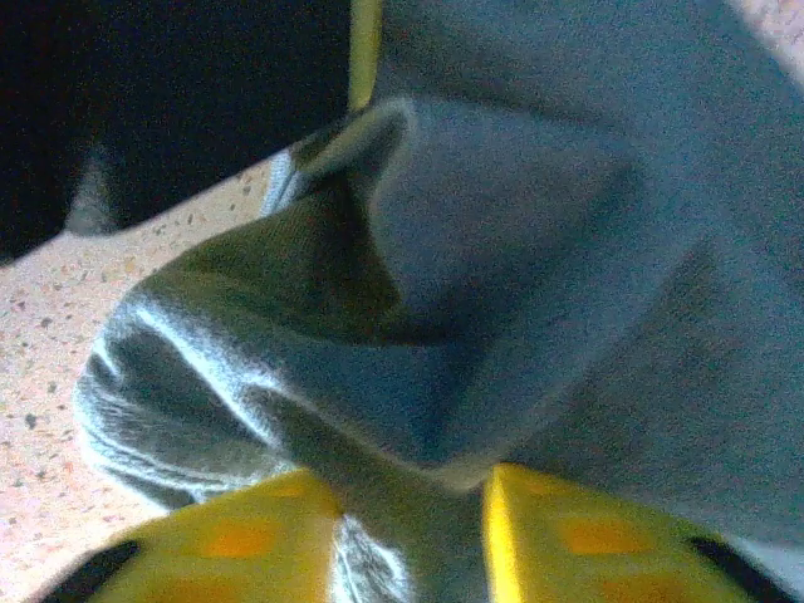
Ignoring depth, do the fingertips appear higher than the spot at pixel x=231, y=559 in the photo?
Yes.
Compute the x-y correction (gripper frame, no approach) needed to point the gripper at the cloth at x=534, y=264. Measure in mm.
The gripper should go 26 millimeters right and 34 millimeters up.
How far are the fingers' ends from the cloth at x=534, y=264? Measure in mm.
That's about 52 millimeters.
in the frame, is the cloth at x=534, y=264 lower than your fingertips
No.
